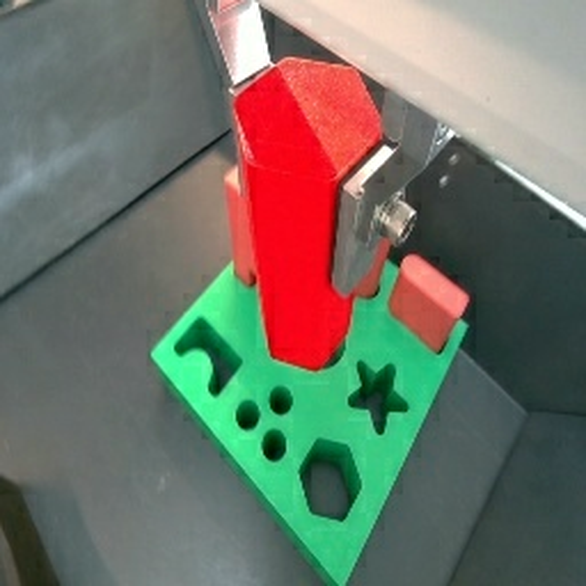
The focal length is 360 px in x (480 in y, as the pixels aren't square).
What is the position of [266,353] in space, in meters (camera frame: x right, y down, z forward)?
(-0.019, 0.045, 0.353)

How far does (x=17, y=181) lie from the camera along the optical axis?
429mm

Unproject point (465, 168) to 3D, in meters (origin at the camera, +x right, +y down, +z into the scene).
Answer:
(0.178, -0.093, 0.351)

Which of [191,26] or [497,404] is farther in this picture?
[191,26]

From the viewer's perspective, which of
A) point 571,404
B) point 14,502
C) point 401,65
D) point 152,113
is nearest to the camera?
point 401,65

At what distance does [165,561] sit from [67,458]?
128mm

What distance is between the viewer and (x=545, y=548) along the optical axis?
28.8 cm

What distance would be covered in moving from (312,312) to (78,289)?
389 millimetres

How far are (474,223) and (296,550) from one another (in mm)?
296

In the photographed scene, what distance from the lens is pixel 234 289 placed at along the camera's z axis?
15.06 inches

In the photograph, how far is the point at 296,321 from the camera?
161 millimetres

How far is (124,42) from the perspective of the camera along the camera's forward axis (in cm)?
48.7

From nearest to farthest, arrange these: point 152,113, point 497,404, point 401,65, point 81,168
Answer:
1. point 401,65
2. point 497,404
3. point 81,168
4. point 152,113

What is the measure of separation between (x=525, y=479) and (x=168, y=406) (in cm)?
35.6

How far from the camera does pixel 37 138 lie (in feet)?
1.439

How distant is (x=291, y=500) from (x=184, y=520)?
111mm

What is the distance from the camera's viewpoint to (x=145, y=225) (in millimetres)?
483

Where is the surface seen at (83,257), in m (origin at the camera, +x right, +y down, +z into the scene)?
(-0.261, -0.034, 0.457)

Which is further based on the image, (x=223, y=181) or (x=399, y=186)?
(x=223, y=181)

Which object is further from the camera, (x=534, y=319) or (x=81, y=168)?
(x=81, y=168)

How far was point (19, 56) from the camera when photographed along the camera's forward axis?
1.406ft

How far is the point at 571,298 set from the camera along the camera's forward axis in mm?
321

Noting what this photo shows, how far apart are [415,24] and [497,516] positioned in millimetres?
364
